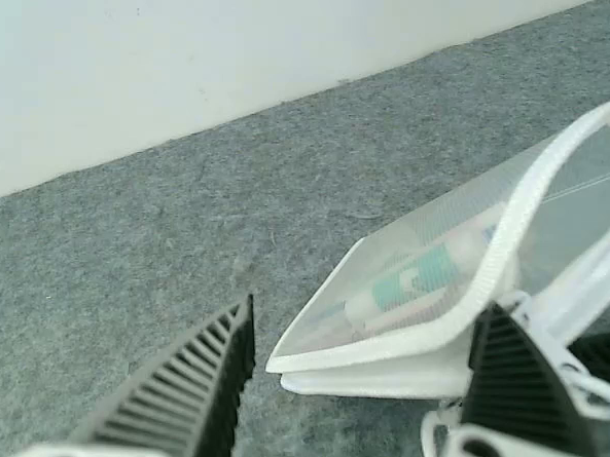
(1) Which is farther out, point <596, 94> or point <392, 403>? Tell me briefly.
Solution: Comparing point <596, 94> with point <392, 403>, the object at greater depth is point <596, 94>.
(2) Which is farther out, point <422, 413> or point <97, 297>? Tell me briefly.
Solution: Comparing point <422, 413> with point <97, 297>, the object at greater depth is point <97, 297>.
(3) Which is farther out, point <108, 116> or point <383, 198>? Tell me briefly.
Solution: Comparing point <108, 116> with point <383, 198>, the object at greater depth is point <108, 116>.
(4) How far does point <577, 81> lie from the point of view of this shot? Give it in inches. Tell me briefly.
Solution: In this image, the depth of point <577, 81> is roughly 15.1 in.
